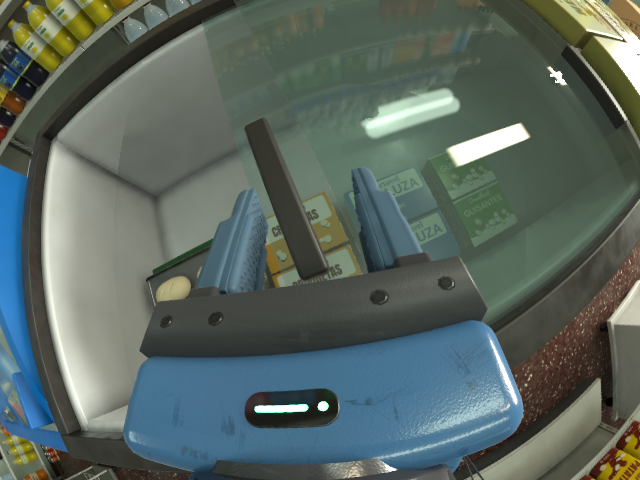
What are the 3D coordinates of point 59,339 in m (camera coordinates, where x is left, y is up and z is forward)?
(0.443, -0.169, 0.265)

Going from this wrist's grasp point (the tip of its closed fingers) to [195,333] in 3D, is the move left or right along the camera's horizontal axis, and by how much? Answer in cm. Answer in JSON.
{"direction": "left", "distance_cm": 2.6}

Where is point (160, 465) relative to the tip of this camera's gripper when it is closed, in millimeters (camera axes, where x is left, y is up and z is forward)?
(170, -275, 25)

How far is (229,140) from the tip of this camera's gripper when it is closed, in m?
0.66

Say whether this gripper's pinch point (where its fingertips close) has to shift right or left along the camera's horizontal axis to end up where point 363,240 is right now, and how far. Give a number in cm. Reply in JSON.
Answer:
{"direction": "right", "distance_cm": 2.9}

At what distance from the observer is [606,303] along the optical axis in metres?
0.85

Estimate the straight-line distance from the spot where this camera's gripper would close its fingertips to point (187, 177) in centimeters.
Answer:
76.4

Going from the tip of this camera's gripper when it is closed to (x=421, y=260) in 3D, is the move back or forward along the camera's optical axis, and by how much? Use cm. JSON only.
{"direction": "back", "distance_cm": 7.3}

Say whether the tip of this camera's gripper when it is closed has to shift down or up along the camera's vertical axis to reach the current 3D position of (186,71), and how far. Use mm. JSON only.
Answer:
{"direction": "up", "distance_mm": 325}

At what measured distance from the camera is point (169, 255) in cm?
72.2

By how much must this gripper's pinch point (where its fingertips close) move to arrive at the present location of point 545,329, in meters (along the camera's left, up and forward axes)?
(-0.212, -0.105, 0.015)

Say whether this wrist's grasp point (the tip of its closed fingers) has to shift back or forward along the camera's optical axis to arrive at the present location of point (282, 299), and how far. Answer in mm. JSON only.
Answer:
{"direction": "back", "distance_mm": 85}

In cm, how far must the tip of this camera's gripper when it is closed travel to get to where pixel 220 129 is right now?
61.7

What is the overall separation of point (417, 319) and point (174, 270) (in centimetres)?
64.3

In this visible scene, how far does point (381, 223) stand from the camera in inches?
3.87

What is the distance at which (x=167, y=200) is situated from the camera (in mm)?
760

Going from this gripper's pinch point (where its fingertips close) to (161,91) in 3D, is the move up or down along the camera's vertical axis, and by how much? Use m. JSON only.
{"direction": "up", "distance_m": 0.295}

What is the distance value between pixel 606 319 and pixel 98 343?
2.21 m

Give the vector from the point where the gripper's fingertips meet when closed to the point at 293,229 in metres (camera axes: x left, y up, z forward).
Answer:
(0.013, -0.016, 0.055)

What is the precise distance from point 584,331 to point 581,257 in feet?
4.72
